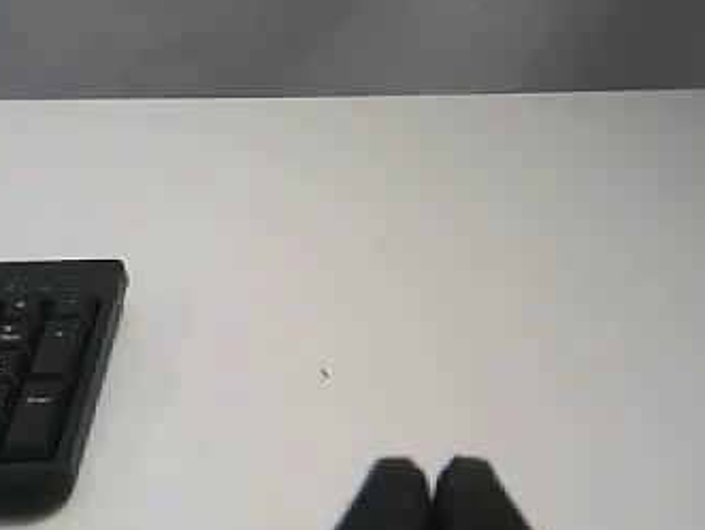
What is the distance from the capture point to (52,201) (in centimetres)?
56.5

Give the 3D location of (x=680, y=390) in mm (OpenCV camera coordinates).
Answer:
(134, 52, 422)

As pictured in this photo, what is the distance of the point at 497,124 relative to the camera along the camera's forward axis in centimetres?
64.8

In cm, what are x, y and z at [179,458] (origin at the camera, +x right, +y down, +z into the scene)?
(-6.4, 7.2, 39.2)

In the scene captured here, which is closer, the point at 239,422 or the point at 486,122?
the point at 239,422

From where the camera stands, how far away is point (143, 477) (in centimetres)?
38.5

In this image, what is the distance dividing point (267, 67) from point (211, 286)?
0.43m

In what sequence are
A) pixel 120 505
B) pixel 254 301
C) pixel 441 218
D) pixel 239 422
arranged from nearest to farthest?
1. pixel 120 505
2. pixel 239 422
3. pixel 254 301
4. pixel 441 218

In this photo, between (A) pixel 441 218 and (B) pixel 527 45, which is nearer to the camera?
(A) pixel 441 218

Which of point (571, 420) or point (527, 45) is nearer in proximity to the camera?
point (571, 420)

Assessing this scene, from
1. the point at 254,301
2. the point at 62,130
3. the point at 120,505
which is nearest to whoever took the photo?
the point at 120,505

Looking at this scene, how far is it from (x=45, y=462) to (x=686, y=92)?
49.5 centimetres

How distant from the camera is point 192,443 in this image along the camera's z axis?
400 millimetres

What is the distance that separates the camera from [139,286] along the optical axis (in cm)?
49.4

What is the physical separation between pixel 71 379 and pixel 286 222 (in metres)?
0.17

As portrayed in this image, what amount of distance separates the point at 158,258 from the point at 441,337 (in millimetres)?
148

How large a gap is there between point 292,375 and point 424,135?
0.810 ft

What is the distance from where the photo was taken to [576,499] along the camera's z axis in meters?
0.37

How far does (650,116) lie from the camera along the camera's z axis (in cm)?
65.7

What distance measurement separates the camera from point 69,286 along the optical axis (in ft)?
1.49

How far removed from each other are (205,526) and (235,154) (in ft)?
0.97

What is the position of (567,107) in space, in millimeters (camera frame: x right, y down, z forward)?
(138, -101, 670)

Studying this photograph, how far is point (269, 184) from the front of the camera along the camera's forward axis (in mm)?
580
